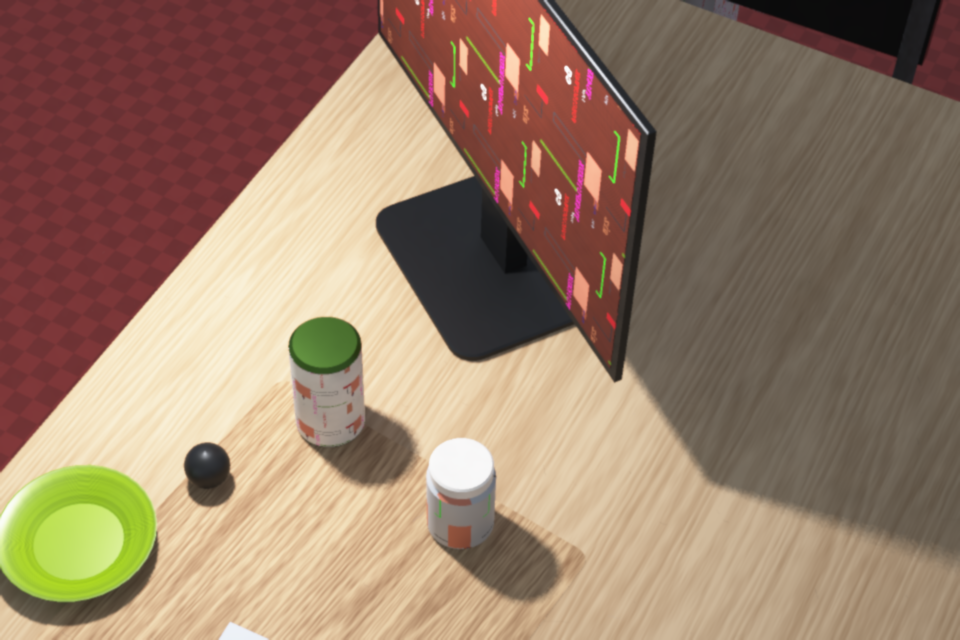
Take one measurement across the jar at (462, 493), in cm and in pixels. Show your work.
True span ~ 5.9 cm
Endpoints: (427, 493), (495, 493)
Apparent span = 495 - 427 = 68 px
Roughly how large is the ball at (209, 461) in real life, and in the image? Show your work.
True span ~ 4.2 cm
Endpoints: (190, 481), (223, 448)
Apparent span = sqrt((223 - 190)**2 + (481 - 448)**2) = 47 px
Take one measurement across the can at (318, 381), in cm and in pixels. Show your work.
True span ~ 6.4 cm
Endpoints: (292, 383), (363, 379)
Apparent span = sqrt((363 - 292)**2 + (383 - 379)**2) = 71 px
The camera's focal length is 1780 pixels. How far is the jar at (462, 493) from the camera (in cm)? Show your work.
Depth = focal length * true span / apparent span = 1780 * 5.9 / 68 = 154.4 cm
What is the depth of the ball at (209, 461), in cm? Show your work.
Depth = focal length * true span / apparent span = 1780 * 4.2 / 47 = 159.1 cm
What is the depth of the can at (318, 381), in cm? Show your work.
Depth = focal length * true span / apparent span = 1780 * 6.4 / 71 = 160.5 cm
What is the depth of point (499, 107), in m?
1.620
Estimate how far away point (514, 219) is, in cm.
168.6
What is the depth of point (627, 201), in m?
1.427
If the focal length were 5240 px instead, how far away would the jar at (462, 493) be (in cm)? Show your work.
Depth = focal length * true span / apparent span = 5240 * 5.9 / 68 = 454.6 cm
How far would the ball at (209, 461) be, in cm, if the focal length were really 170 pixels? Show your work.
Depth = focal length * true span / apparent span = 170 * 4.2 / 47 = 15.2 cm
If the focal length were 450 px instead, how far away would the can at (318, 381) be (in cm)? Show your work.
Depth = focal length * true span / apparent span = 450 * 6.4 / 71 = 40.6 cm
